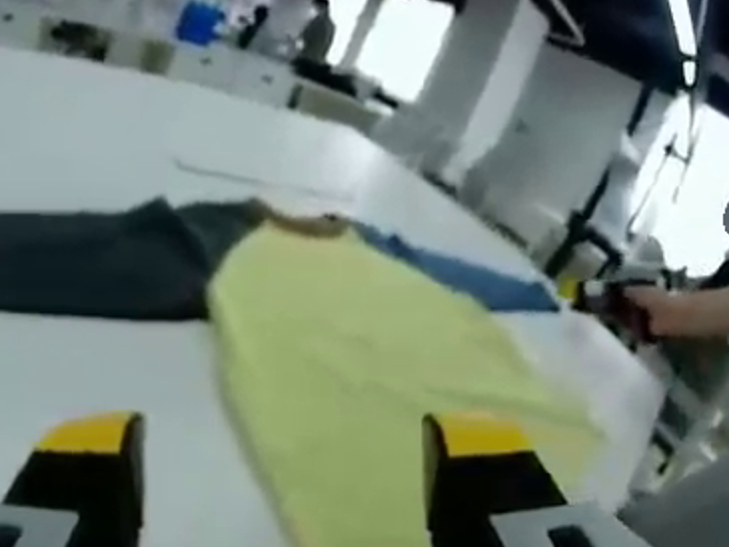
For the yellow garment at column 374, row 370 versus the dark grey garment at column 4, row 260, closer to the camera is the dark grey garment.
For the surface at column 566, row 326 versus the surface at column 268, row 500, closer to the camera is the surface at column 268, row 500.
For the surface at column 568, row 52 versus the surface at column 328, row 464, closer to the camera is the surface at column 328, row 464.
